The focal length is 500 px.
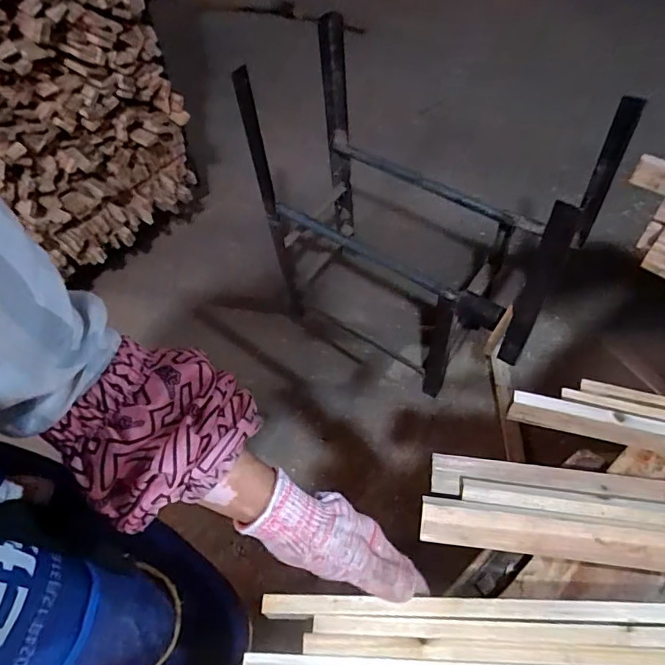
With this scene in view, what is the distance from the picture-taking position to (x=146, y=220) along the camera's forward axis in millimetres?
1409

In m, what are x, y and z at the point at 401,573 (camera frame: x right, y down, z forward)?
(0.056, 0.194, 0.401)

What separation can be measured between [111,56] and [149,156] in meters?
0.258

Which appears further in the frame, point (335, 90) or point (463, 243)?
point (463, 243)

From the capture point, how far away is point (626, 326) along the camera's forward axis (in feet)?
4.379

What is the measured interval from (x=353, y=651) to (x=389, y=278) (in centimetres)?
117.6

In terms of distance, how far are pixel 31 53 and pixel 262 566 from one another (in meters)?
1.183

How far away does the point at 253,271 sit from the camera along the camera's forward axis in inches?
61.22

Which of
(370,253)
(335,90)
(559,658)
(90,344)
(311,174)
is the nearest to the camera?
(90,344)

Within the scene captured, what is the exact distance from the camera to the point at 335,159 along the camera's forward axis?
124.8 centimetres

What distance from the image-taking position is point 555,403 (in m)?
0.514

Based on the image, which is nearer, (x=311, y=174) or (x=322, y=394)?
(x=322, y=394)

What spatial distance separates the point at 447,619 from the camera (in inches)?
16.02

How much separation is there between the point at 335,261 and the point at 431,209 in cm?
38.0

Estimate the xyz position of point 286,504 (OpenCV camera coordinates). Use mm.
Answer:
(-35, 134, 388)

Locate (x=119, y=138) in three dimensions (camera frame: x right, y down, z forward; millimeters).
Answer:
(-535, -488, 1256)

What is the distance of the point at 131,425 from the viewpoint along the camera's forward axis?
1.093 ft

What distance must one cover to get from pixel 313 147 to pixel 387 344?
698 mm

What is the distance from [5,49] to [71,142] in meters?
0.233

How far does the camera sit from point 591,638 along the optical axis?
1.291 ft

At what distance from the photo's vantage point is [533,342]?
1.398m

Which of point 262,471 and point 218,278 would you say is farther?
point 218,278

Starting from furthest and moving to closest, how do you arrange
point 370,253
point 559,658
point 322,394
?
point 370,253 → point 322,394 → point 559,658
